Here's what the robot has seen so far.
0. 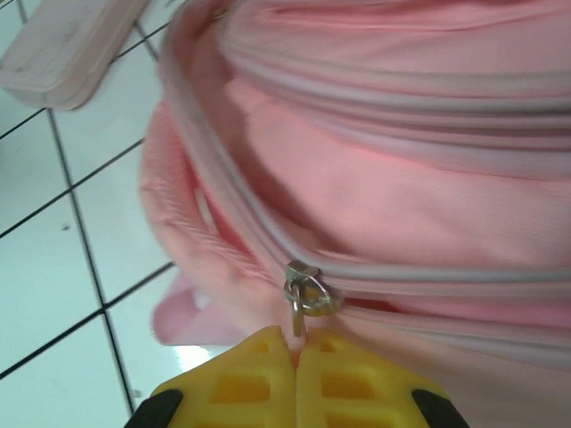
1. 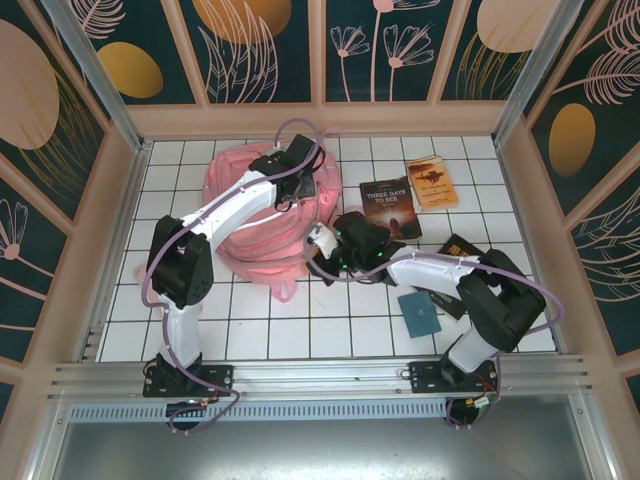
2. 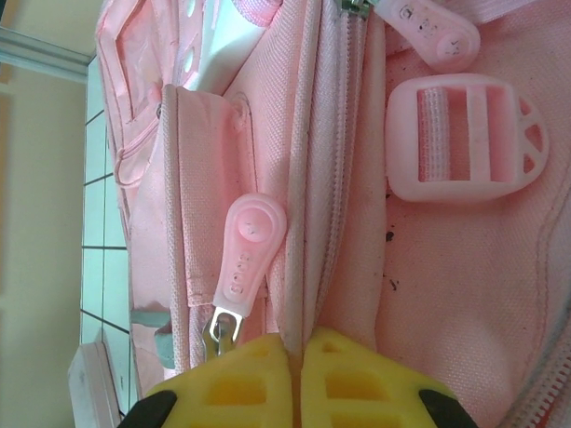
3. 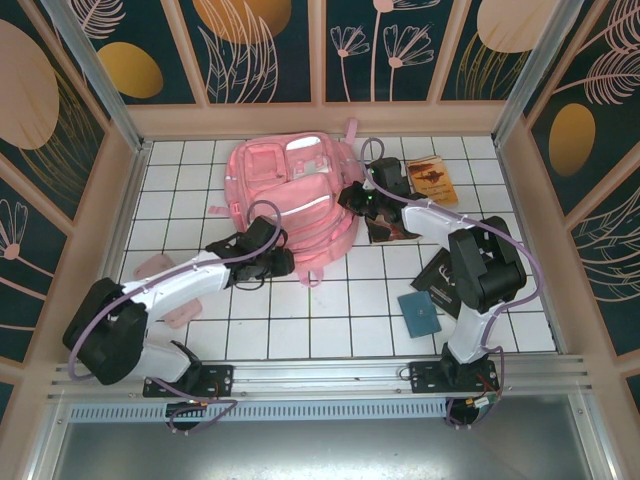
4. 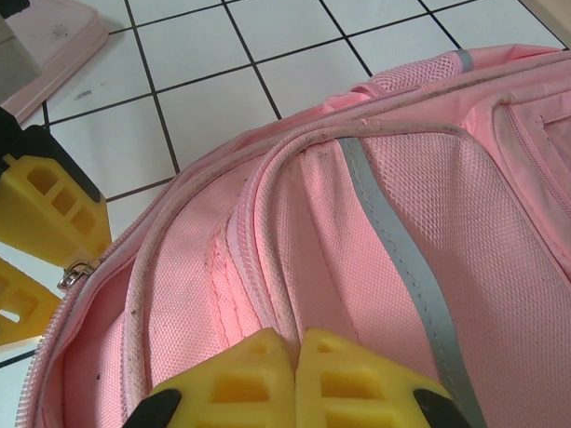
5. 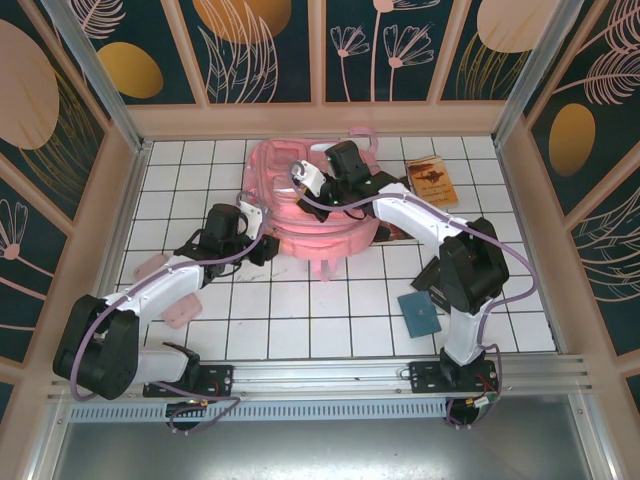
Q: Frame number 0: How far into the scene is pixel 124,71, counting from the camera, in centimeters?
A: 30.0
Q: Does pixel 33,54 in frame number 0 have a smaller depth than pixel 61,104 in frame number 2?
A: Yes
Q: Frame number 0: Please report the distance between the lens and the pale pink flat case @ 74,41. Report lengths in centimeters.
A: 28.8
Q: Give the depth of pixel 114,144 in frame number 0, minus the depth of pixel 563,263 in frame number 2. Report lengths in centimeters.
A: 18.0
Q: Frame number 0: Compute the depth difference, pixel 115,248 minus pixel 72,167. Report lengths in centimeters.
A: -4.2
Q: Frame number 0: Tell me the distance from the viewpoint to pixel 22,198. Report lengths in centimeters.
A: 27.6
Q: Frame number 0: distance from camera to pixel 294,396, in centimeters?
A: 6.1
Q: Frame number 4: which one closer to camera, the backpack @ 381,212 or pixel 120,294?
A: backpack @ 381,212
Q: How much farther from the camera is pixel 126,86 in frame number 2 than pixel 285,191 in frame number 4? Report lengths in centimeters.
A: 20.1
